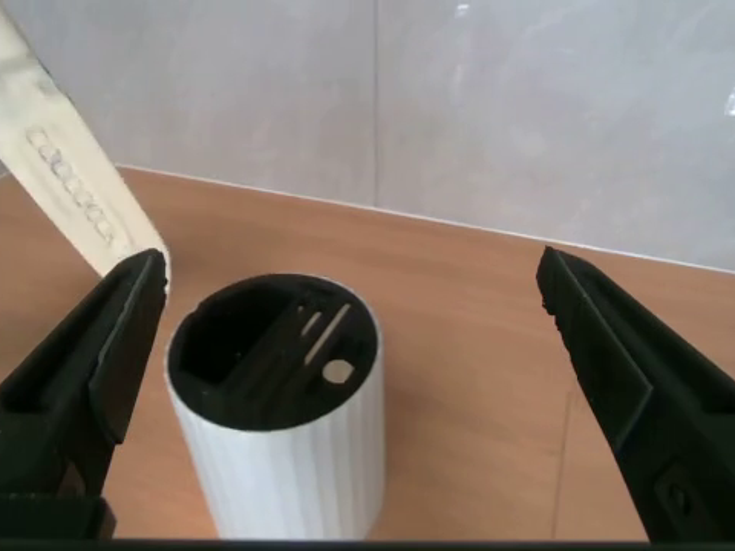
Prompt: What distance is the holder @ [276, 421] from the camera at (inches)? Round it. Tell me briefly.
Response: About 12 inches from the camera.

Prompt: Depth to the spot at [319, 527], please. Give it in inches. Round it. Tell me briefly.
Response: Depth: 13 inches.

Prompt: depth from camera for the spot at [510, 521]
Give it in inches. Round it. Tell me briefly.
Response: Its depth is about 18 inches.

Prompt: Estimate the real-world distance between the spot at [472, 436] and the holder @ [276, 421]. Give it in inches. Round it. Tell me briefly.
Response: Close to 12 inches.

Prompt: The spot at [510, 521] from the spot at [245, 485], distance (inches)? Round it. Tell me briefly.
Response: That's roughly 11 inches.

Prompt: How far is the spot at [118, 107] from where the picture was taken (inches)? Round it. Tell me briefly.
Response: Around 37 inches.

